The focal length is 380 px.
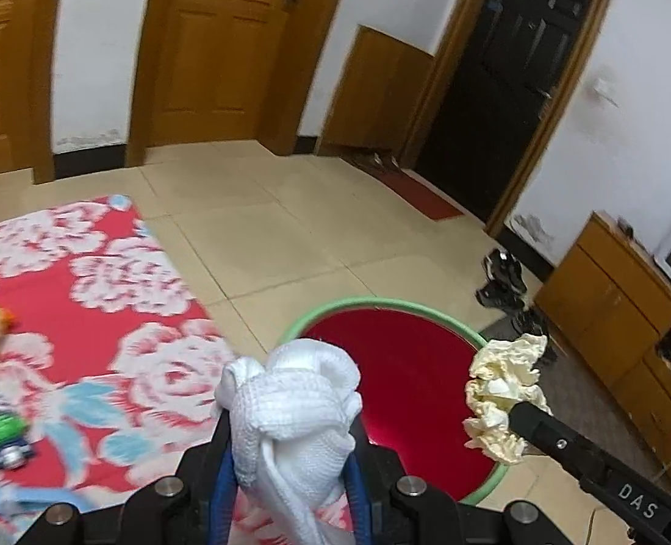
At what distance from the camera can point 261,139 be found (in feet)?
7.169

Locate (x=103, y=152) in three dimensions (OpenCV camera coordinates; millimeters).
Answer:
(-1016, -577, 1398)

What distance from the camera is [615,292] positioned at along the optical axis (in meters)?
1.292

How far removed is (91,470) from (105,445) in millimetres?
19

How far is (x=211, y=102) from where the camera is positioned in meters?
1.843

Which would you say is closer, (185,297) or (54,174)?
(185,297)

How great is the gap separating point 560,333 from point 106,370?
1.816m

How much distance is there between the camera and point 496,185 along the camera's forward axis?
232.2 cm

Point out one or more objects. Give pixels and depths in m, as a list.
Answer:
- soft white cloth wad (293, 404): 0.089 m

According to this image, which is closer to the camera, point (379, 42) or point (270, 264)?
point (270, 264)

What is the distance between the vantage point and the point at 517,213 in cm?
213.4

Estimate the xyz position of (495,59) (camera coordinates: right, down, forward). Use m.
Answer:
(1.116, -1.478, 2.103)

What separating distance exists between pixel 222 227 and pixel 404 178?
1563 millimetres

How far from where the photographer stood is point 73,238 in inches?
11.74

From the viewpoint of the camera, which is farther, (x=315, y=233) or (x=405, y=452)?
(x=315, y=233)

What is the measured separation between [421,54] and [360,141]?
2.513 ft

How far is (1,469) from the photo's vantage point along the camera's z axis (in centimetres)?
12.5

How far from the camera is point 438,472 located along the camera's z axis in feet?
1.333
